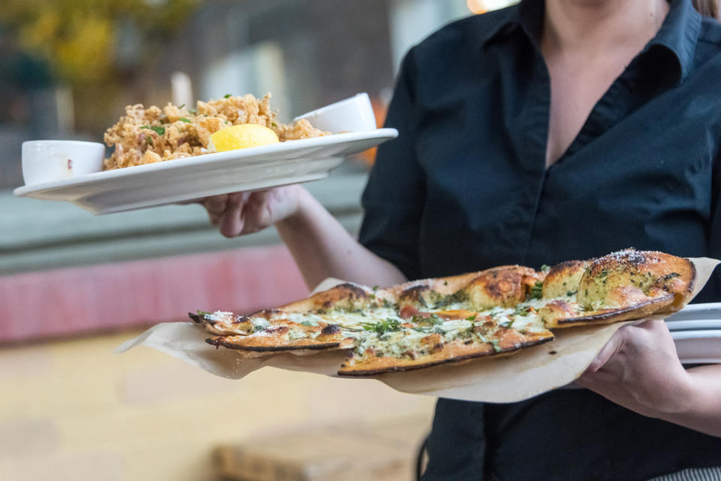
Depth reading at the small white dipping bowl seen at <344, 116> (cm)? Round it.
Answer:
about 118 centimeters
Can you tell me whether the white ramekin seen at <60, 159> or the flatbread pizza is the bigger object?
Answer:
the flatbread pizza
The flatbread pizza — depth (cm)? Round it.
Answer:
about 106 centimeters
What's the end-to-end length of the lemon wedge (cm)? Round it.
Answer:
about 6 centimeters
Measure the small white dipping bowl seen at <344, 116> for me, longest side. (in cm) Round it.
Answer:
about 7 centimeters
What distance separates the white ramekin seen at <60, 159> from the camera (cm)? Round it.
Answer:
about 108 centimeters
